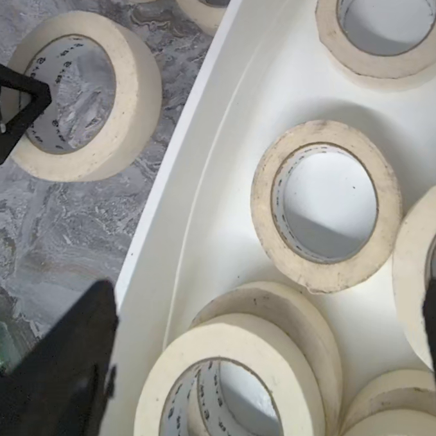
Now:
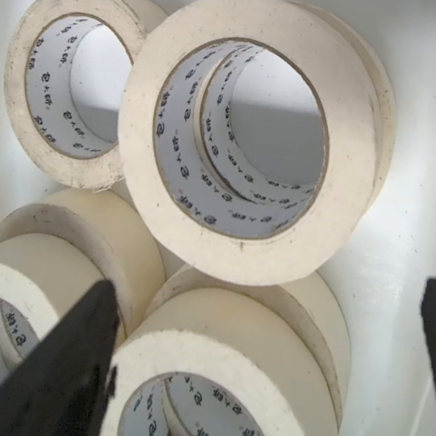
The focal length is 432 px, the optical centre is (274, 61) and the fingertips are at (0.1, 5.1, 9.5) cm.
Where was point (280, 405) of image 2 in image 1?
out of view
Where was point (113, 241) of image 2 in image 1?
[326, 344]
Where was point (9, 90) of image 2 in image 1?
[256, 186]
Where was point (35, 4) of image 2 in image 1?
[296, 126]
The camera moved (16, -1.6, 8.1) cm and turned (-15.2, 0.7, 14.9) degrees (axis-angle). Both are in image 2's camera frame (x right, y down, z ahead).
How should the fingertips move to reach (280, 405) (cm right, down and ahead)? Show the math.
Same point in image 1: out of view, so can't triangulate
Depth ≈ 17.9 cm
Right of the camera ≈ 0.3 cm
Down from the camera ≈ 13.3 cm
From the fingertips = (right, down, depth) - fingertips = (0.3, 13.3, 17.9) - (0.1, 5.1, 9.5) = (0.2, 8.2, 8.4) cm
Would the fingertips close on that exact spot? no
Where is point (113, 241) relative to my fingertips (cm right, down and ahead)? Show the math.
Same point in image 1: (326, 344)
Lens distortion: small
Without the rotation = (326, 344) rotated by (15.2, -0.7, -14.9) degrees = (364, 184)
Parallax in x = 364 - 113 = 251 px
Pixels from centre = 364 - 274 = 90 px
Depth = (focal length · move right - pixels from centre · move ahead) / parallax = (432 · 16 - 90 · 8.1) / 251 = (6912 - 729) / 251 = 6183 / 251 = 24.6 cm
Right of the camera ≈ -9.1 cm
Down from the camera ≈ 9.6 cm
From the fingertips = (right, down, depth) - fingertips = (-9.1, 9.6, 24.6) - (0.1, 5.1, 9.5) = (-9.2, 4.5, 15.1) cm
Would the fingertips close on that exact spot? no
